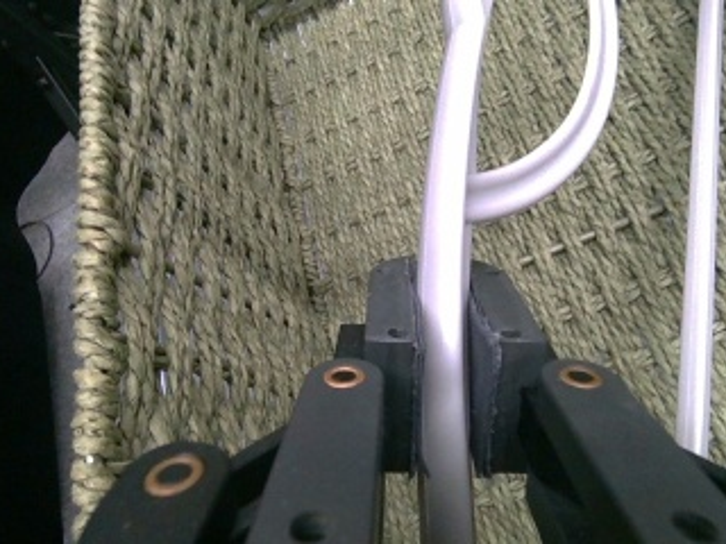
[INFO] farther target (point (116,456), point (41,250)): point (41,250)
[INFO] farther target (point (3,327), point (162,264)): point (3,327)
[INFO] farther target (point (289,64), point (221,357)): point (289,64)
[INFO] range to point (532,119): 202 millimeters
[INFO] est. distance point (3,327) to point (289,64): 946 millimeters
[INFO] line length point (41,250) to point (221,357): 1279 millimeters
